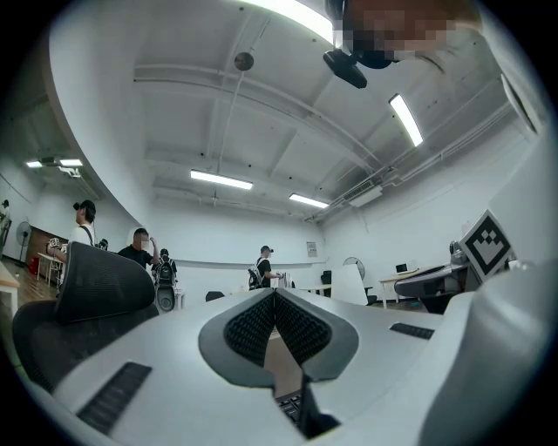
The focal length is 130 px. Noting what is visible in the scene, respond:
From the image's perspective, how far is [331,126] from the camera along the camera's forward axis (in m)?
2.158

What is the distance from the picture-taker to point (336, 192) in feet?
13.809

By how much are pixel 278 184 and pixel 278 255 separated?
2.239 meters

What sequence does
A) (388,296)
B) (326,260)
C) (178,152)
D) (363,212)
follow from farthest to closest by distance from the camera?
(326,260) > (363,212) > (388,296) > (178,152)

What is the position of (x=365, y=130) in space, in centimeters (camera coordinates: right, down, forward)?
(191.1, -202.1, 216.6)

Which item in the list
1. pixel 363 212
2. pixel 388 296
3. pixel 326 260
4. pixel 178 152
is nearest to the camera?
pixel 178 152

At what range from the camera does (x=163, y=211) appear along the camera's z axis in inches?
115.91

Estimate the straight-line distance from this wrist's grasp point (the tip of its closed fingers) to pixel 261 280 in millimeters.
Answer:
2604

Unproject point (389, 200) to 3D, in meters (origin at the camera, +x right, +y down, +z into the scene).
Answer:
(3.307, -0.671, 3.164)

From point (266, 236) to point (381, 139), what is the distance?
4161mm

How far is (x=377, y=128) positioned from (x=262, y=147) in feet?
8.394

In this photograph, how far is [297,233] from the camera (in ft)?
15.914

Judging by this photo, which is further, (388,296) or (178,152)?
(388,296)

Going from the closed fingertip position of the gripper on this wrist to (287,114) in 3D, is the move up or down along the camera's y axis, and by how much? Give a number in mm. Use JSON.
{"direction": "up", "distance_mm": 1845}

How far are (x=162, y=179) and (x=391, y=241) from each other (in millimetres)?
6413

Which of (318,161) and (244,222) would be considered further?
(244,222)

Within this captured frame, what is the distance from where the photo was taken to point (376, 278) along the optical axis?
313.8 cm

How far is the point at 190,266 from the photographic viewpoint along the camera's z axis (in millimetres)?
2948

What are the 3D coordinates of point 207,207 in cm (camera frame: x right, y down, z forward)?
(-203.9, -46.3, 359.5)

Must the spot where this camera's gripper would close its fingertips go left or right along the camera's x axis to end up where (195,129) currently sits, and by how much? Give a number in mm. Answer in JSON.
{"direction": "left", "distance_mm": 1536}

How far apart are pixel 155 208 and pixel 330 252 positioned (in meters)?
6.040

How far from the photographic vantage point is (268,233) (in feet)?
13.955

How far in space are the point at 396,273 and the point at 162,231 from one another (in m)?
6.291

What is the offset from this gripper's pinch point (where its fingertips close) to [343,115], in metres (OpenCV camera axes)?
(1.255, -2.134, 1.833)

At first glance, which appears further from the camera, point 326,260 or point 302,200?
point 326,260

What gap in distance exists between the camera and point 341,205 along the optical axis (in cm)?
450.1

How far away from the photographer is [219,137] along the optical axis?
218.5 centimetres
